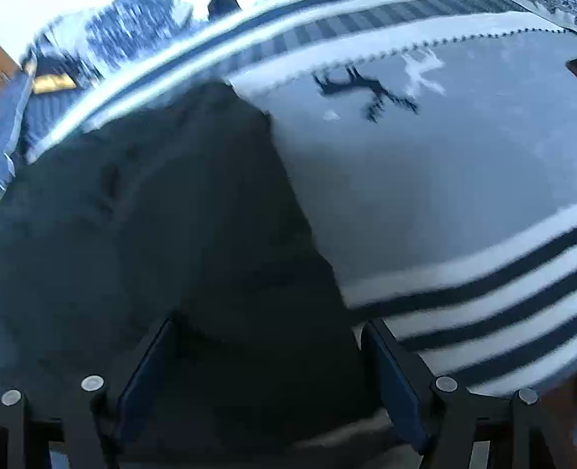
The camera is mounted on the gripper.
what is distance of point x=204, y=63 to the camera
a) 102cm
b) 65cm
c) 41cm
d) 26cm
c
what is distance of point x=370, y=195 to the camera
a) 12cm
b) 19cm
b
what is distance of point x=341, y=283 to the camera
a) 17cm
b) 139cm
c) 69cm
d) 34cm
a
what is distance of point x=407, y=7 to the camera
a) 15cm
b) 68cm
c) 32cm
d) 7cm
c
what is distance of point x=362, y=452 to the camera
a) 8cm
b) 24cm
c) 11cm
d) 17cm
c
